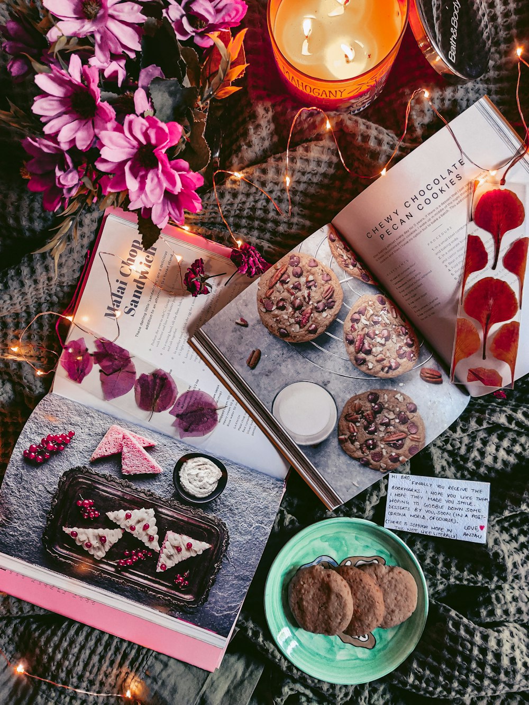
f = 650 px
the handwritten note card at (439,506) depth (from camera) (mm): 560
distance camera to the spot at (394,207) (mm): 509
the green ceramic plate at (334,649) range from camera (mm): 541
